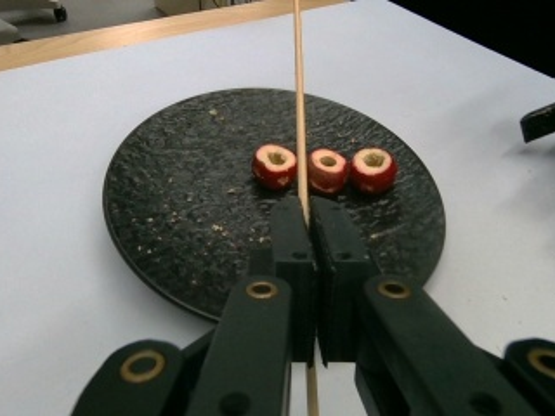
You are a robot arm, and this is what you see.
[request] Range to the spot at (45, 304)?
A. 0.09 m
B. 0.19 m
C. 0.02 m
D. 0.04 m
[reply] B
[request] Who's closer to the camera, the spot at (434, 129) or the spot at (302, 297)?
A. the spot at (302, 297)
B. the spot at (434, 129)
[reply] A
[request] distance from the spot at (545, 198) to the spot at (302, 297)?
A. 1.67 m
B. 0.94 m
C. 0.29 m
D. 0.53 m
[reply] C
